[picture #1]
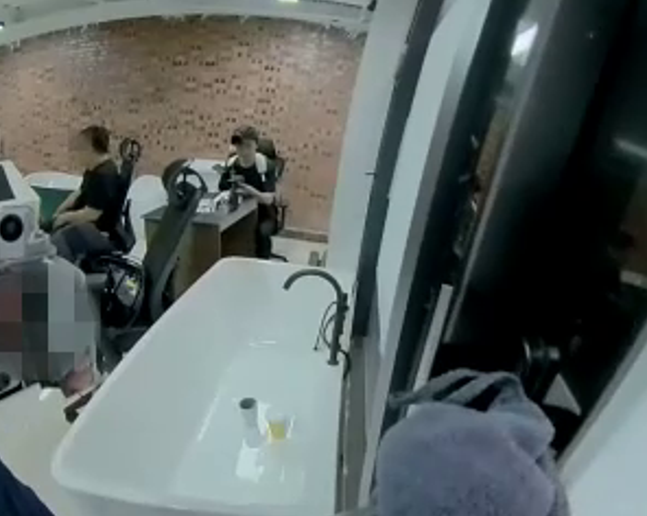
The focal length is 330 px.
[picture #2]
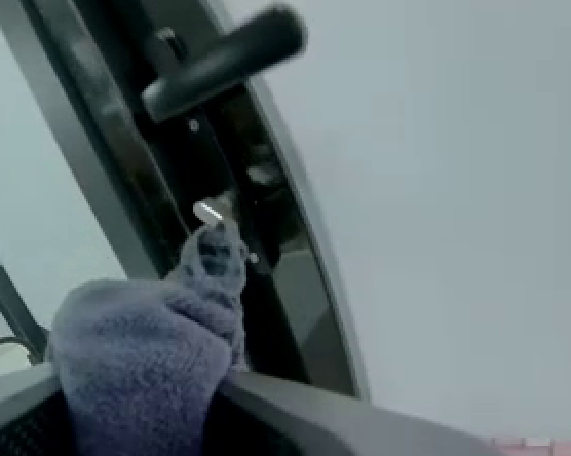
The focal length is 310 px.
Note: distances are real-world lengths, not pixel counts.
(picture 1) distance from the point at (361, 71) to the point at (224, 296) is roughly 1.83 m
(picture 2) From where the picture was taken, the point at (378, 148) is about 0.21 m away.
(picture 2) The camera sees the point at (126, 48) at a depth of 0.20 m.
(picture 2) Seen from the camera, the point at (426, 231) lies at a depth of 0.22 m.
